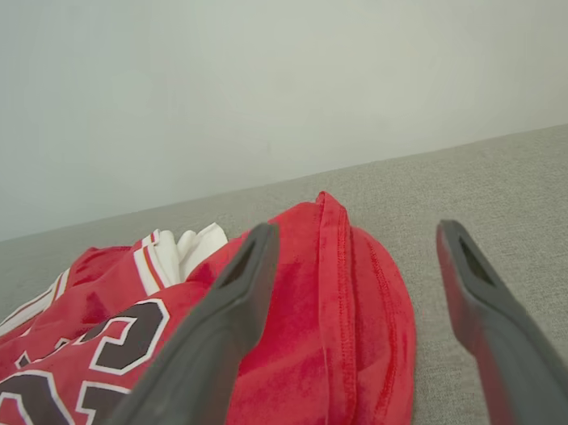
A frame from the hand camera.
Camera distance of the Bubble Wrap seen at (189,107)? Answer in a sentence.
I don't see the Bubble Wrap anywhere in the frame.
